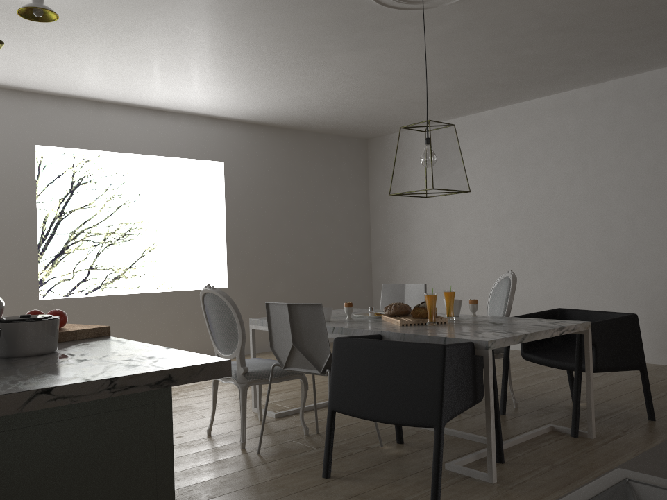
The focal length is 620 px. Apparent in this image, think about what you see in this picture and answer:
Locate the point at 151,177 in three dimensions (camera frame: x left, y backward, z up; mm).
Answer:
(1794, -6080, 712)

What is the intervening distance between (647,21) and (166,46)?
309 centimetres

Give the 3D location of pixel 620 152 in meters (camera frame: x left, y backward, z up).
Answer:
(-2.41, -5.16, 0.82)

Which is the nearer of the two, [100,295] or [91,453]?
[91,453]

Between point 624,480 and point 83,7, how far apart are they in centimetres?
356

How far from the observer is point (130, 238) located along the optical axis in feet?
19.4

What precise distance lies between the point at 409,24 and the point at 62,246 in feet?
11.9

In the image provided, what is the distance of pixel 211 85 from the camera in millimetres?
4982

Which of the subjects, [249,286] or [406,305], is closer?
[406,305]

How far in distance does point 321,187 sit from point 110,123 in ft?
7.99

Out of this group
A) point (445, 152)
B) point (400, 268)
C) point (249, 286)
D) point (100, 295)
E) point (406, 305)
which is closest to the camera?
point (445, 152)

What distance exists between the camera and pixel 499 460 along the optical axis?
2.74 metres

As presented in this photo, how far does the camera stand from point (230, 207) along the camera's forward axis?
618 cm

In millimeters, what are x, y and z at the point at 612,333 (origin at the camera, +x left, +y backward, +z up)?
(-1460, -3216, -436)

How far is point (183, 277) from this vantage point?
6.27 m

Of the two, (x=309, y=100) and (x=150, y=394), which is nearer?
(x=150, y=394)

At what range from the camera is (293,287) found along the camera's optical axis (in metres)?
6.66

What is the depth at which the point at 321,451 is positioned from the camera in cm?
301

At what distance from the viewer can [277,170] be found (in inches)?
259

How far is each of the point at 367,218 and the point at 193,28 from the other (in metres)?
3.99

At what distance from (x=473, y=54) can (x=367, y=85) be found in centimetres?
101

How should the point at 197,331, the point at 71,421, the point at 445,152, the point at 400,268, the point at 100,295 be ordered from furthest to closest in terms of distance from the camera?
the point at 400,268
the point at 197,331
the point at 100,295
the point at 445,152
the point at 71,421

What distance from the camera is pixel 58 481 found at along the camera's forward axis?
1.22m
